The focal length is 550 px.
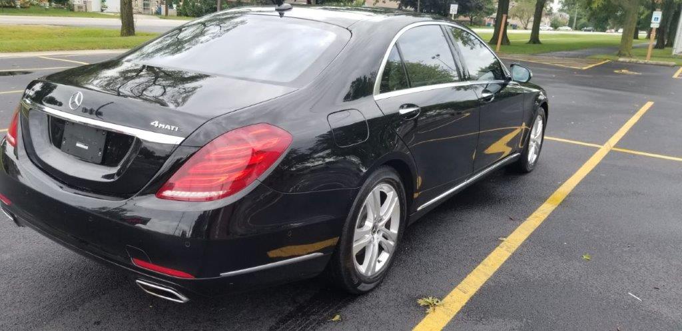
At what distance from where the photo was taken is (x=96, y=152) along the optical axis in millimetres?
2455

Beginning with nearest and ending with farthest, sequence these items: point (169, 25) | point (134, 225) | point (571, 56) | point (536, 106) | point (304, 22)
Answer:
point (134, 225), point (304, 22), point (536, 106), point (571, 56), point (169, 25)

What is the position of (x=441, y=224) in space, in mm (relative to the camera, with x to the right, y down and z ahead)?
(790, 467, 4344)

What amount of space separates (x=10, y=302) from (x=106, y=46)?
17.1m

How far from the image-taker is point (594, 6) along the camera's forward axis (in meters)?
31.3

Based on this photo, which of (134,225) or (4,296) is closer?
(134,225)

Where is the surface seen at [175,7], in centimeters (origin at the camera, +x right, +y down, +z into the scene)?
(-1918, -1830, 6384)

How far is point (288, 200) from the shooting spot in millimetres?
2441

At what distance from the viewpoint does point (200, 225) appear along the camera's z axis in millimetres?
2234

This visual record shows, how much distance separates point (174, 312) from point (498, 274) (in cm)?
199

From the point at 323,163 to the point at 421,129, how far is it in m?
0.99

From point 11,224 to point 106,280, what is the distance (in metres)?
1.26

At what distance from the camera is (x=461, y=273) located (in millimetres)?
3510

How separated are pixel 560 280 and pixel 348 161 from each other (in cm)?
171

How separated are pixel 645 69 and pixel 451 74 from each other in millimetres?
21610

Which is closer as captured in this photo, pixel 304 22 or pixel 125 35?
pixel 304 22

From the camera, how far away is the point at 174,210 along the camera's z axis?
2.25m

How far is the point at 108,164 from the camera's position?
7.94 ft

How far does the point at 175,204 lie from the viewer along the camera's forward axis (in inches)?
89.1

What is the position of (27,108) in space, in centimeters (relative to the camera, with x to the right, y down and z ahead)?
(-160, -29, 281)

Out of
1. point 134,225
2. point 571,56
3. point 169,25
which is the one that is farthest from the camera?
point 169,25

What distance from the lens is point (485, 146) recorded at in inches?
171

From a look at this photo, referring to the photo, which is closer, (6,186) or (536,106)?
(6,186)
